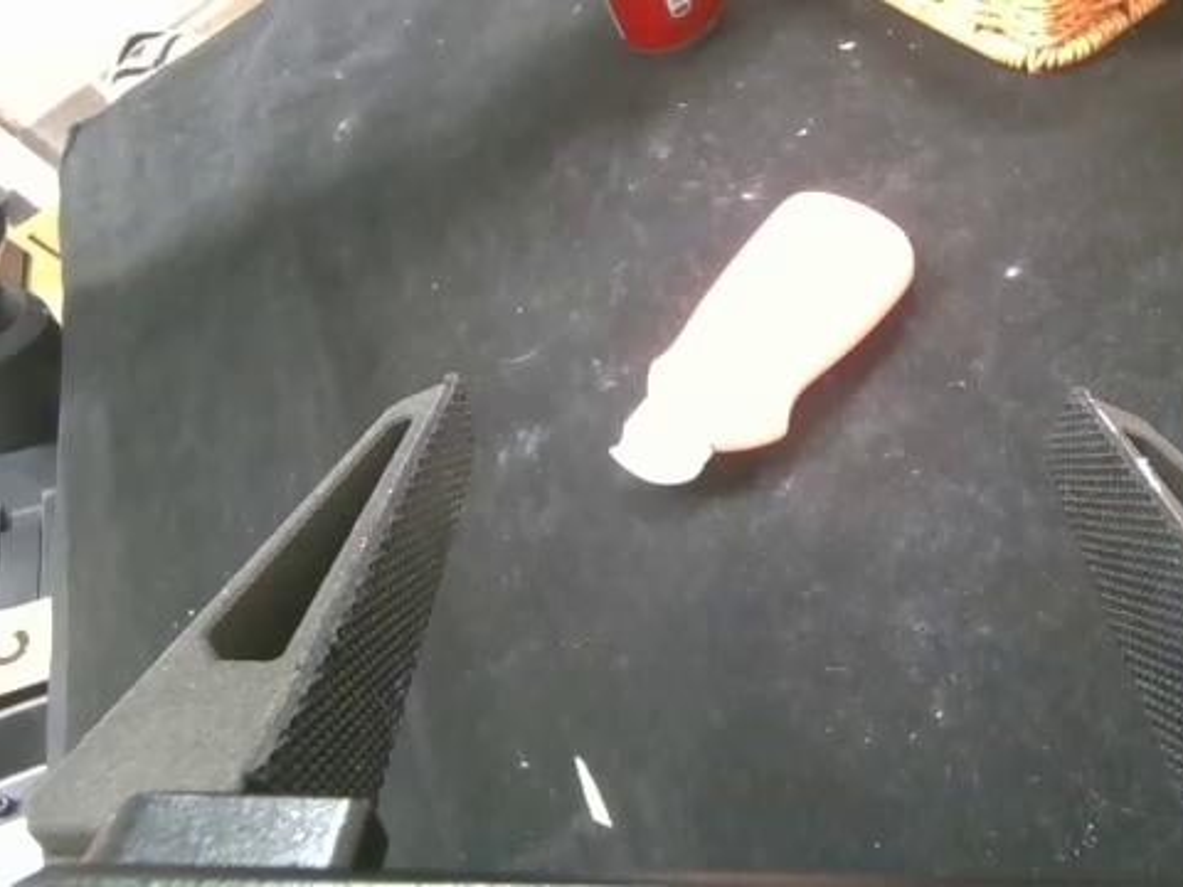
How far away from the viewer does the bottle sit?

0.263m

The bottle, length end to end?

0.118m

